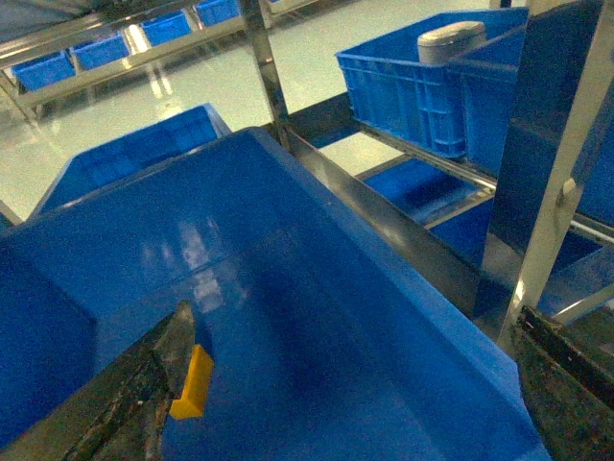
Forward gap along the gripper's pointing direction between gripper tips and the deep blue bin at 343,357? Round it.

I'd say 21 centimetres.

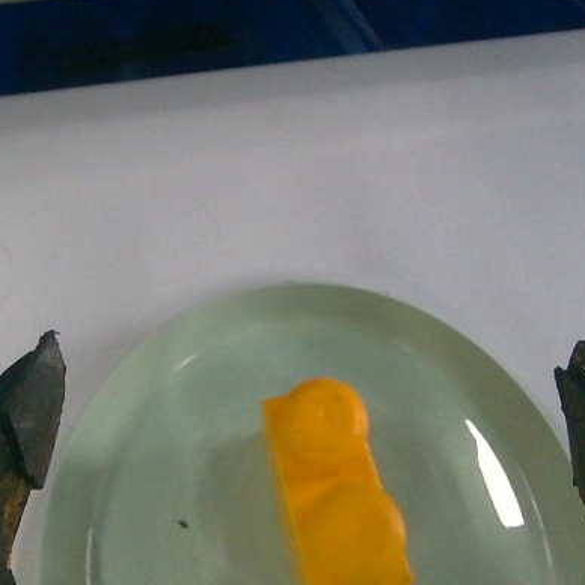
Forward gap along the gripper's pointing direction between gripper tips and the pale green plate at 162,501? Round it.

I'd say 6 centimetres.

